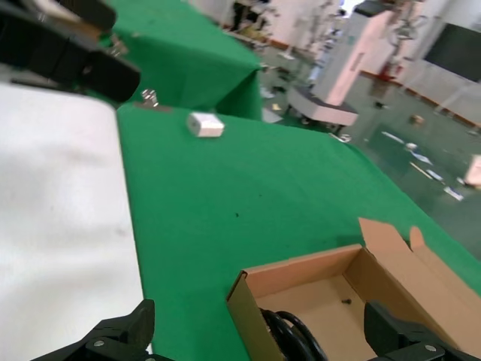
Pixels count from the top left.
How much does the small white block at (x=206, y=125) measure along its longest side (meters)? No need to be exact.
I make the small white block at (x=206, y=125) about 0.07 meters.
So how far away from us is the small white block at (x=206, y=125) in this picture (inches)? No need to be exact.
Roughly 21 inches from the viewpoint.
